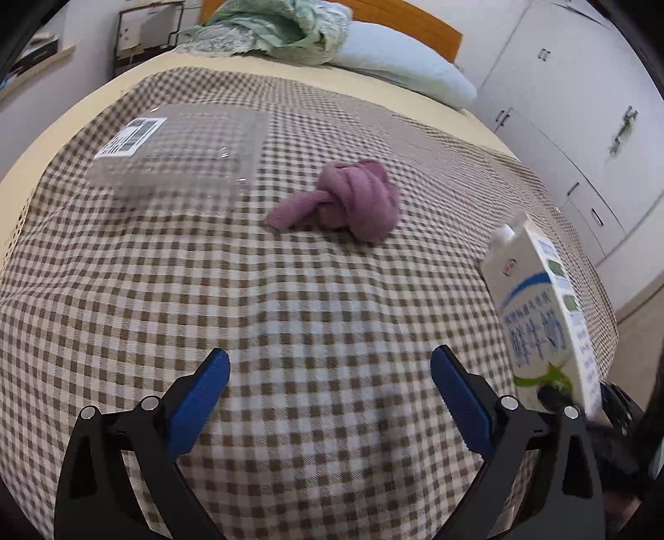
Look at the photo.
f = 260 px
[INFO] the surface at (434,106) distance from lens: 86.1 centimeters.
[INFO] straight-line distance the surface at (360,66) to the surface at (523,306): 107.7 centimeters.
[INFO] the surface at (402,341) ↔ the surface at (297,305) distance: 7.3 centimeters.
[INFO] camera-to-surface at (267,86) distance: 37.0 centimeters.
